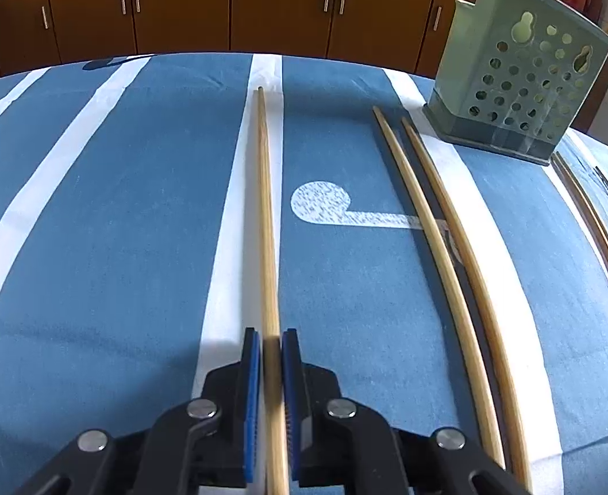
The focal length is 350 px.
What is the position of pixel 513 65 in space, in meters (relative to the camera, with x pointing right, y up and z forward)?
(0.153, 0.128, 0.196)

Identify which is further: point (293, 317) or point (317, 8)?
point (317, 8)

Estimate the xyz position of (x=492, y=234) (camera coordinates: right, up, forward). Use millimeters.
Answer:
(112, 8, 188)

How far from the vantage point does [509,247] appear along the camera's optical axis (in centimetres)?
18.4

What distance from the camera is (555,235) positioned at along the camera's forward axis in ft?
0.657

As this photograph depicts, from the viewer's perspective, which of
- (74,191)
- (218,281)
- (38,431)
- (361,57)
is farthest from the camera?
(361,57)

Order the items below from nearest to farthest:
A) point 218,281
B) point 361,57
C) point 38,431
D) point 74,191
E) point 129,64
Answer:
point 38,431 < point 218,281 < point 74,191 < point 129,64 < point 361,57

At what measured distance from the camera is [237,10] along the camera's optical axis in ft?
3.482

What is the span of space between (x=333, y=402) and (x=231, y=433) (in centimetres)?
2.4

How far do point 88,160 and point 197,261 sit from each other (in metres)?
0.111

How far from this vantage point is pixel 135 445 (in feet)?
0.205

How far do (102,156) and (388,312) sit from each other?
0.184 m

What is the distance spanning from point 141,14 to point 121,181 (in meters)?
1.286

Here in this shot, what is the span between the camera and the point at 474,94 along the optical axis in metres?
0.219

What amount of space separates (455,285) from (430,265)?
0.054 ft

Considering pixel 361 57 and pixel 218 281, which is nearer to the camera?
pixel 218 281

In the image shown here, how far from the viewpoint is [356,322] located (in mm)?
140

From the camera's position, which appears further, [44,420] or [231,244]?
[231,244]

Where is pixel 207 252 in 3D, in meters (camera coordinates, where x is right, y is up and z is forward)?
(-0.042, -0.002, 0.151)

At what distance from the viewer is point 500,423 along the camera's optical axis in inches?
4.58

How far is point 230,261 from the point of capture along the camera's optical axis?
15.0cm

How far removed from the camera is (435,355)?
0.134m

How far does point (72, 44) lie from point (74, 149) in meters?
1.389
